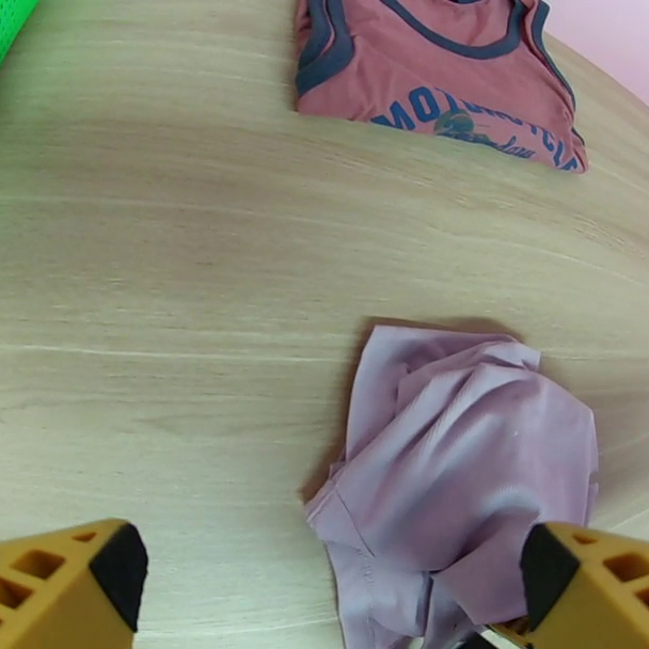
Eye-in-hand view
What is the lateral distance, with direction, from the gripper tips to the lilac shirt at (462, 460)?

right: 77 millimetres

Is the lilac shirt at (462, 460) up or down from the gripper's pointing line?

down

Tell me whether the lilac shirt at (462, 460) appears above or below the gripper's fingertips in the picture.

above

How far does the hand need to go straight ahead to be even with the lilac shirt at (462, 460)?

127 millimetres

